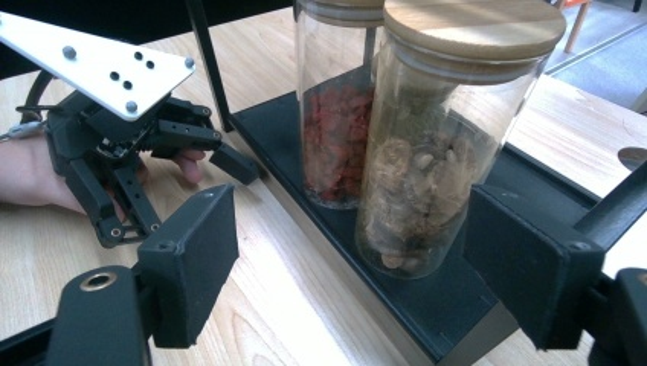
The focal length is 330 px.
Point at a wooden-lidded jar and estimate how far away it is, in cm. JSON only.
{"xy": [466, 49], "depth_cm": 11.1}
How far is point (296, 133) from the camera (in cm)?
32.9
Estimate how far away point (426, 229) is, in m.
0.18
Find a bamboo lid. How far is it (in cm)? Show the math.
Pixel: (475, 29)
Endpoints: (391, 30), (563, 30)
Size in the image = 563 − 391 = 172 px
True size ≈ 6.0 cm
Distance = focal length × true size ÷ size in the image = 330 × 6.0 ÷ 172 = 11.5 cm
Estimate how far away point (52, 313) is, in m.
0.22
